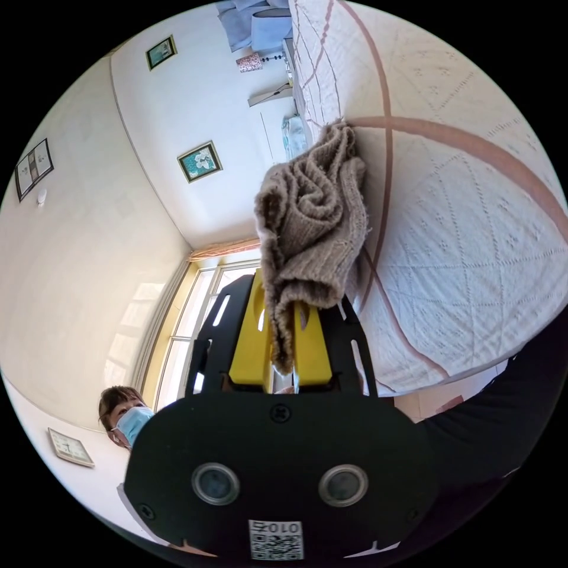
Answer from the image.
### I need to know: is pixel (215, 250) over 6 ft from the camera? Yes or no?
Yes.

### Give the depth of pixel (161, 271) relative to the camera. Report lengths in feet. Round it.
Roughly 8 ft.

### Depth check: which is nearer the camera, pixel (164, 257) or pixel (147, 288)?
Pixel (147, 288).

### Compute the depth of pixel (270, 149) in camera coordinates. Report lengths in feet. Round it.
Roughly 5 ft.

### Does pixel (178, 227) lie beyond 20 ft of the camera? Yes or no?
No.

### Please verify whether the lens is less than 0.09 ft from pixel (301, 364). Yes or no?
No.

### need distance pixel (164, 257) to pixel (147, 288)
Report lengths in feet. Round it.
Roughly 2 ft.

